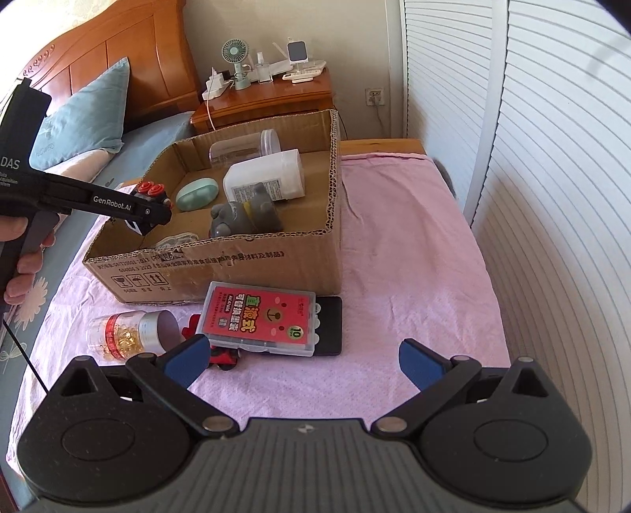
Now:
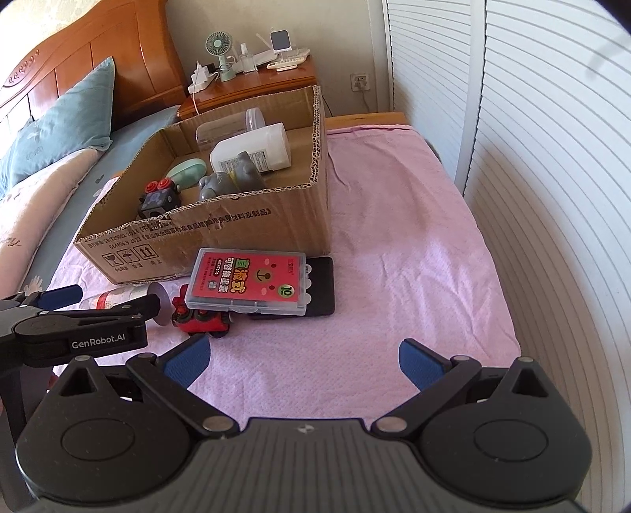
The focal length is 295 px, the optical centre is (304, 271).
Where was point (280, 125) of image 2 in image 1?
[295, 152]
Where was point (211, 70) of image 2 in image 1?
[226, 77]
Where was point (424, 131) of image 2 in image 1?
[438, 154]
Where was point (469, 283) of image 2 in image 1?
[473, 330]
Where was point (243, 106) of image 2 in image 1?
[258, 126]
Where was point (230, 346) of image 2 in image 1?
[237, 380]
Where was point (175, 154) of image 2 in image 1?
[187, 169]
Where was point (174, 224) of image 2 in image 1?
[186, 257]
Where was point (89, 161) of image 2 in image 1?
[99, 163]
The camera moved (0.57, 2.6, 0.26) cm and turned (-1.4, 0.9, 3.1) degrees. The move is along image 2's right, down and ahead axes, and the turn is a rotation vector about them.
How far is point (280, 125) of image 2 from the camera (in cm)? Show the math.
Match in image 1: (295, 152)
Lens distortion: too large to triangulate
Depth by eye ~ 30.3 cm
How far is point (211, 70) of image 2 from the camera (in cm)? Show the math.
Match in image 1: (226, 77)
Lens distortion: too large to triangulate
Depth by eye ~ 94.8 cm
